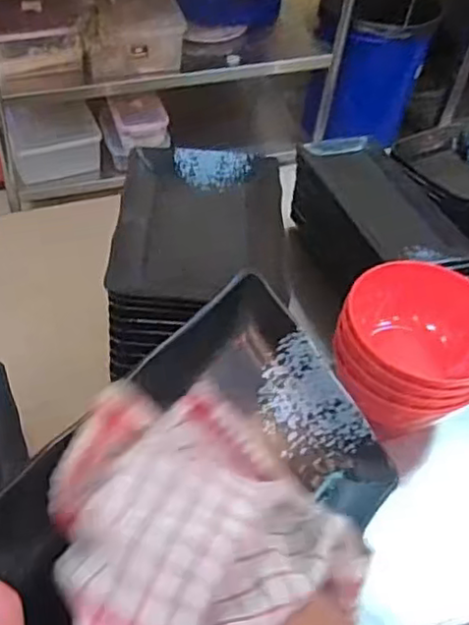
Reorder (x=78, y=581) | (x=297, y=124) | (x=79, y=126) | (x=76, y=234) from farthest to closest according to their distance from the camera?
(x=297, y=124)
(x=79, y=126)
(x=76, y=234)
(x=78, y=581)

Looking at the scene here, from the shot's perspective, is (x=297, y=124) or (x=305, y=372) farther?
(x=297, y=124)

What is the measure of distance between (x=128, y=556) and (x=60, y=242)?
656 millimetres

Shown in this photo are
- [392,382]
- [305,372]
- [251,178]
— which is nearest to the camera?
[305,372]

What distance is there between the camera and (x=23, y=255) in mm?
851

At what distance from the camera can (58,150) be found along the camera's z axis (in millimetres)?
1965

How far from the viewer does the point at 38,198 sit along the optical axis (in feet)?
6.48

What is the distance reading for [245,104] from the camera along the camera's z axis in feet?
9.06

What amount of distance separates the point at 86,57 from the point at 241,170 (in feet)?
4.11

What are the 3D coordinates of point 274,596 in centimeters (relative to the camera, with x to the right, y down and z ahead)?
(1.7, 13.1, 30.3)

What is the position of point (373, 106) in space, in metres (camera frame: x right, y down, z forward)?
(0.396, -0.606, 2.015)

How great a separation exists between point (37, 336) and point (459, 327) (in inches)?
20.23

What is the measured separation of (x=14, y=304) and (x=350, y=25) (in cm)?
148.4

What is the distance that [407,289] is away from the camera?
692mm

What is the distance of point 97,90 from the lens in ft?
6.24

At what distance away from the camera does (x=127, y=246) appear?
642 mm

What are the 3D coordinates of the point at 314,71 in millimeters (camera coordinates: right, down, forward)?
(237, -750, 2101)

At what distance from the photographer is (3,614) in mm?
271

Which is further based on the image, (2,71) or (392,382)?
(2,71)

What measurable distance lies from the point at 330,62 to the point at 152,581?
197.6 cm

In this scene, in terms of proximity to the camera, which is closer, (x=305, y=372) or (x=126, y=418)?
(x=126, y=418)

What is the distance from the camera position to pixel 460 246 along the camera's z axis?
0.78 meters

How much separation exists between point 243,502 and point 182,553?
0.04 meters
